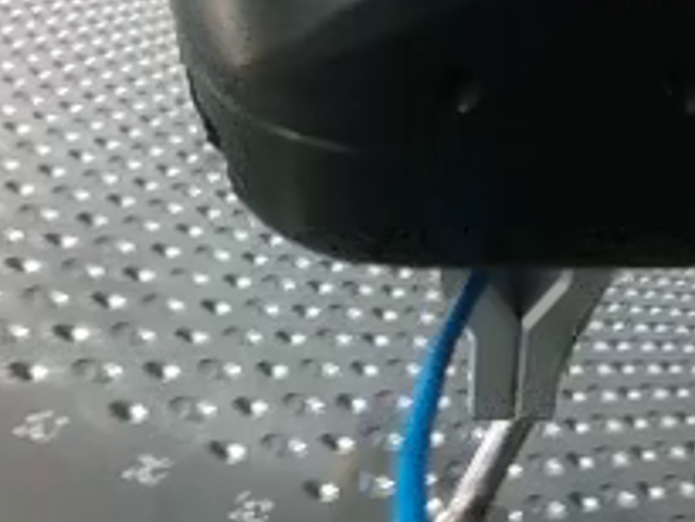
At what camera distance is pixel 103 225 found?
0.919 feet

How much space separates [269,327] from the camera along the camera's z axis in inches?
10.26

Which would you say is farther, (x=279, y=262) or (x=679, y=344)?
(x=679, y=344)

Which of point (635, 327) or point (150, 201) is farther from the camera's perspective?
point (635, 327)

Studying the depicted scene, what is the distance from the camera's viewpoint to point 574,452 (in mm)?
259

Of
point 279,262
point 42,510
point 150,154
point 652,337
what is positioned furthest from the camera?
point 652,337

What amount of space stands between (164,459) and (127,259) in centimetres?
8.5

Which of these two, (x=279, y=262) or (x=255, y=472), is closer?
(x=255, y=472)

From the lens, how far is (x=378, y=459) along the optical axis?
0.725 ft

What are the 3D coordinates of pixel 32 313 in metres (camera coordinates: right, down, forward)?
(-0.066, 0.011, 0.224)

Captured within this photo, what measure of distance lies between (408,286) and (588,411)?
0.07 meters

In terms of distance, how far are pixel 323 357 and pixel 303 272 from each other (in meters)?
0.05

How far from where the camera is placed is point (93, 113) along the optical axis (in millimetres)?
360

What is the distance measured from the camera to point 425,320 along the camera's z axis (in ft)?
1.00

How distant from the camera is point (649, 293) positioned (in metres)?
0.43

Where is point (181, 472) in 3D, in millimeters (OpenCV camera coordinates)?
(-31, 39, 191)

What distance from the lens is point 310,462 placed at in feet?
0.69

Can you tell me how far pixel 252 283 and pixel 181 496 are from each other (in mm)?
104

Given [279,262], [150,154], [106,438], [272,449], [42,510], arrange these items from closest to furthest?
[42,510] < [106,438] < [272,449] < [279,262] < [150,154]

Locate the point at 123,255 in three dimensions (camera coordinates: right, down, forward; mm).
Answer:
(-56, -1, 267)

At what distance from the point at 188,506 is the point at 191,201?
0.15 metres

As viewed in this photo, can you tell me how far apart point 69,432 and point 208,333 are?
59 mm

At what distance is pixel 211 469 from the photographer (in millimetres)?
195
